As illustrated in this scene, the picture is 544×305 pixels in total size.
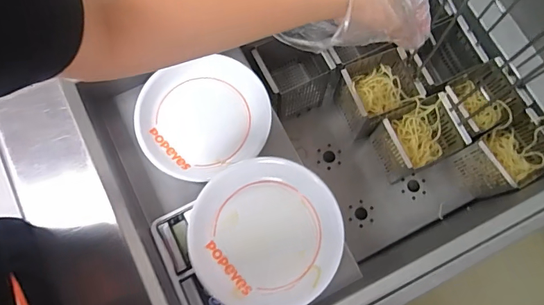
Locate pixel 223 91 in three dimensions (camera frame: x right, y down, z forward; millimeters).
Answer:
(-66, -83, 576)

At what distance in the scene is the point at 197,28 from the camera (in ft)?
1.116

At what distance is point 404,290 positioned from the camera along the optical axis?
0.447 metres

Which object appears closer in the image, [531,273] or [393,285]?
[393,285]

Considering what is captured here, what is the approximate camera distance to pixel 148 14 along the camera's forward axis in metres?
0.310

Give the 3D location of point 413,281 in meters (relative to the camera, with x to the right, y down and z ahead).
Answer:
(0.151, 0.137, 0.451)

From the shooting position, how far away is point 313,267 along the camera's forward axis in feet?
1.598

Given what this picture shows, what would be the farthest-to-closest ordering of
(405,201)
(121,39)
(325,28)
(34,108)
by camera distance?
(405,201) → (34,108) → (325,28) → (121,39)

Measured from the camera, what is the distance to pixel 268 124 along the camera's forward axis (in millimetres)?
562

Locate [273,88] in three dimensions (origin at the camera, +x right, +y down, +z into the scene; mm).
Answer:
(2, -99, 649)

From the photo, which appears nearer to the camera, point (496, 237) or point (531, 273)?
point (496, 237)

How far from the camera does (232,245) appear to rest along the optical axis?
51.0cm

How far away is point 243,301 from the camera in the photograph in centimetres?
47.1

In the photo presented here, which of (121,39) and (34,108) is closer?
(121,39)

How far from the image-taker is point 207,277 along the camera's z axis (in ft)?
1.582

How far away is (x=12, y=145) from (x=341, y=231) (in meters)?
0.398

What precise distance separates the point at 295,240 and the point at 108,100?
0.317 meters

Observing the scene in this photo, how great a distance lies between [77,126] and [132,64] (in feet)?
0.658

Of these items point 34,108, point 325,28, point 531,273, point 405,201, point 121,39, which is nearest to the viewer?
point 121,39

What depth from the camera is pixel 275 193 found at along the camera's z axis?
20.07 inches

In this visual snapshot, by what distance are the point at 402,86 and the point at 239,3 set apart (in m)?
0.390

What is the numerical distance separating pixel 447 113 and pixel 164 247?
44.4cm

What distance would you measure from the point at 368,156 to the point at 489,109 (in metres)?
0.204
